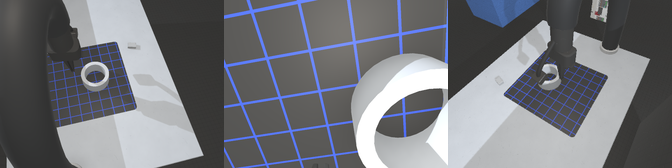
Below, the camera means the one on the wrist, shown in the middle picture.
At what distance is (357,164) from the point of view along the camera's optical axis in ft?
0.647

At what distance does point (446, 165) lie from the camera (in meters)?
0.140

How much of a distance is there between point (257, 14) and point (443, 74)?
143 millimetres

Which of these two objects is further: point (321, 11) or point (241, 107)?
point (241, 107)

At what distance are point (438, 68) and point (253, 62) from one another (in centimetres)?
14.5

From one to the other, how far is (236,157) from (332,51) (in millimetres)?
158

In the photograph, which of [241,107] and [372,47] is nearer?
[372,47]

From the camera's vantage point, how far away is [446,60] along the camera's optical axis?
0.154 m

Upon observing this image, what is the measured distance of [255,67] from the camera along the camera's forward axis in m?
0.157

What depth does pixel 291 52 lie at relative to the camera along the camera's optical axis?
0.152m

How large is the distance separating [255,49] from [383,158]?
0.461ft

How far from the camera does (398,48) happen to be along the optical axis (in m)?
0.151

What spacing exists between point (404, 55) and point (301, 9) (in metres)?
0.092

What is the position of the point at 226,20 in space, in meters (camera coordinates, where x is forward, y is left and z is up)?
(0.143, 0.089, 0.052)

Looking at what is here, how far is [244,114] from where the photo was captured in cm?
17.4

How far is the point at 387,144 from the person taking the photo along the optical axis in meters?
0.170

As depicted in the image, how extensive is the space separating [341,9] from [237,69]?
0.105 metres

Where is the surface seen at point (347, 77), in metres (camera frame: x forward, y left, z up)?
(0.160, -0.010, 0.006)

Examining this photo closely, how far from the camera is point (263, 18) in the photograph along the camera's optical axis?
14.2 centimetres

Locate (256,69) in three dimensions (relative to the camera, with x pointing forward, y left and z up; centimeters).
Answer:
(15.7, 7.1, 1.3)
